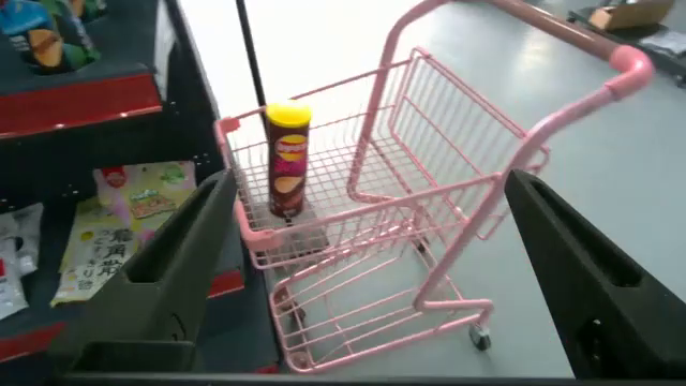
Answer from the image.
Determine the physical width of the yellow lid. Reply in plain English.

roughly 6.7cm

How far is the yellow lid from me, looking through this camera? Reply in plain English.

Close to 53.7cm.

